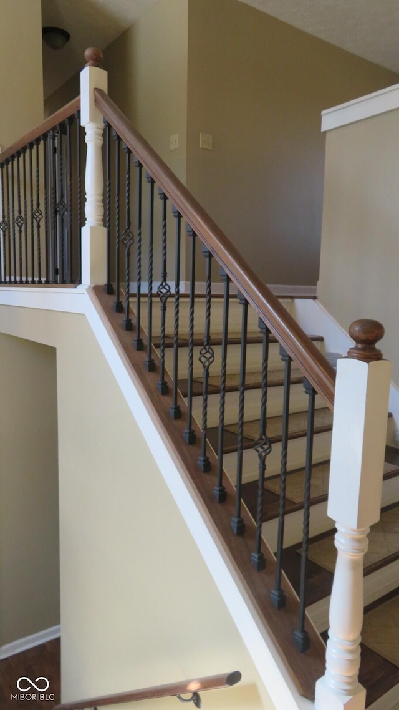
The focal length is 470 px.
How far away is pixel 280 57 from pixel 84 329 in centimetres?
326

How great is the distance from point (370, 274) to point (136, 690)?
2298 millimetres

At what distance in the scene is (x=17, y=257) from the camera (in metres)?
3.75

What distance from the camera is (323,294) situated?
115 inches

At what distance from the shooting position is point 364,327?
938 mm

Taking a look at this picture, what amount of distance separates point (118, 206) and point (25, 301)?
3.53ft

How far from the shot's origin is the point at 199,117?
3615mm

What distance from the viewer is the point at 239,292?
1.35m

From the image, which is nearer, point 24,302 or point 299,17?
point 24,302

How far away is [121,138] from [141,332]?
2.43 ft

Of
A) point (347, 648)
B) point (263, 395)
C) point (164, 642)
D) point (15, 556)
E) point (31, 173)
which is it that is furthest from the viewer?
point (15, 556)

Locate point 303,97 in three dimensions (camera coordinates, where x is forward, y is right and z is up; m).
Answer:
(4.14, 0.91, 2.25)

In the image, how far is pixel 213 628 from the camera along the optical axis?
1.46 metres

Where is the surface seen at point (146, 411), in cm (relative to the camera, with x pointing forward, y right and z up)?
(168, -19, -20)

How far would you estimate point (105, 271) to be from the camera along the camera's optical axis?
6.79 feet

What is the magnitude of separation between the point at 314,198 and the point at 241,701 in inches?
154

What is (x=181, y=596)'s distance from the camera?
63.1 inches

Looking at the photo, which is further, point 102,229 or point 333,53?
point 333,53

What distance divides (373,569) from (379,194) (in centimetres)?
191

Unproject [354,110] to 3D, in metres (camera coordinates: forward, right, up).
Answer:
(2.66, 0.87, 1.38)

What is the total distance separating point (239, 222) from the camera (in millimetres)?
3877

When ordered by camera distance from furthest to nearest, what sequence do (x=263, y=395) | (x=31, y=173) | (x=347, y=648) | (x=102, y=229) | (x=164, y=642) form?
(x=31, y=173) > (x=102, y=229) > (x=164, y=642) > (x=263, y=395) > (x=347, y=648)

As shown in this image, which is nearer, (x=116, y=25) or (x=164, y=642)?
(x=164, y=642)
